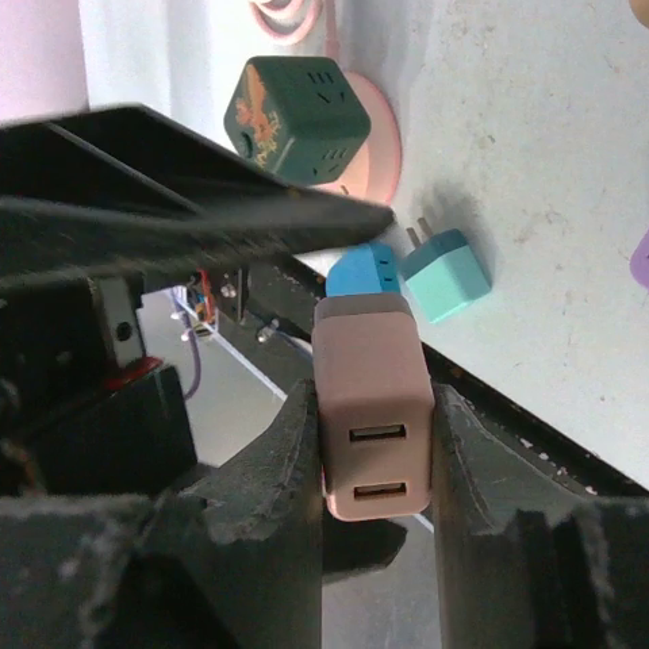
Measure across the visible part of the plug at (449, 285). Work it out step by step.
True size ≈ 4.6 cm
Edges: (424, 241), (463, 309)
Size in pixels = √((463 − 424)² + (309 − 241)²) = 78 px
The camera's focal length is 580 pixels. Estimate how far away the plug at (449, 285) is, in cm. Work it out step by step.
Depth = focal length × true size ÷ size in pixels = 580 × 4.6 ÷ 78 = 34.2 cm
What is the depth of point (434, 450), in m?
0.122
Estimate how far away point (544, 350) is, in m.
0.336
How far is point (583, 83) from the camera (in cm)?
27.6
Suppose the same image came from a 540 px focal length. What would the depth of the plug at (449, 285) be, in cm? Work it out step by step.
Depth = focal length × true size ÷ size in pixels = 540 × 4.6 ÷ 78 = 31.8 cm
